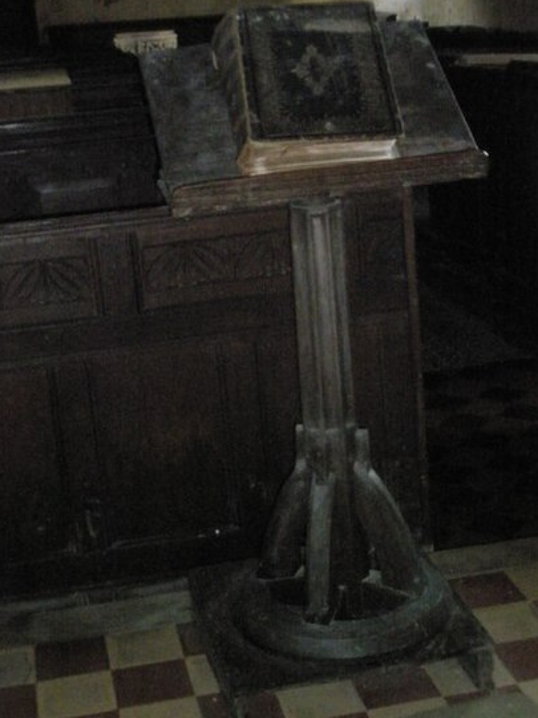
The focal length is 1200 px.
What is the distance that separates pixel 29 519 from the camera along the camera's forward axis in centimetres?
327

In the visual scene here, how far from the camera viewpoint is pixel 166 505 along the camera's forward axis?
3346 millimetres

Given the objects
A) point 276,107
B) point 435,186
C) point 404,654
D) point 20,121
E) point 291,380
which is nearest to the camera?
point 276,107

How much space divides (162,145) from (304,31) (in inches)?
14.9

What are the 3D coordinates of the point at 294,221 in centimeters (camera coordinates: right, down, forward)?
(6, -31, 273)

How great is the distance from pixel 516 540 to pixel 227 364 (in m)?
1.04

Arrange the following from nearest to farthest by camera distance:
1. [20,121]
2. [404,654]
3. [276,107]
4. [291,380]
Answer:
[276,107]
[404,654]
[291,380]
[20,121]

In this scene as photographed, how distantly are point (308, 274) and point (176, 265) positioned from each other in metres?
0.57

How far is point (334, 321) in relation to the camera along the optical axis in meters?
2.74

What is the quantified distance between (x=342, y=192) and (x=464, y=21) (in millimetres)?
9665

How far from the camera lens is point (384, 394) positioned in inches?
133

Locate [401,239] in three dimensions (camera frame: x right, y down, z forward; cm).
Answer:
(36, -33, 329)

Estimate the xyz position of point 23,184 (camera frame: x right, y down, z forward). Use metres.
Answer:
(-0.93, -0.66, 4.56)

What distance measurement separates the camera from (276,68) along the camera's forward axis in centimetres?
240

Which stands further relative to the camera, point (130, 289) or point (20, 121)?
point (20, 121)

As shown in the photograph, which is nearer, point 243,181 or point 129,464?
point 243,181

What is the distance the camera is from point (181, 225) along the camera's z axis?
3163 millimetres

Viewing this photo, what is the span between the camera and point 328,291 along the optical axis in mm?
2724

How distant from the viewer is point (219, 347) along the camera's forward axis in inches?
129

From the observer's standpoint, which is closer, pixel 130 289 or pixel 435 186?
pixel 130 289

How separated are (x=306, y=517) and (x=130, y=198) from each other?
2.22 m

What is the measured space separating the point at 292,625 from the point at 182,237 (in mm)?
1043

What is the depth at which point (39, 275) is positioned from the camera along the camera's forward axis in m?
3.11
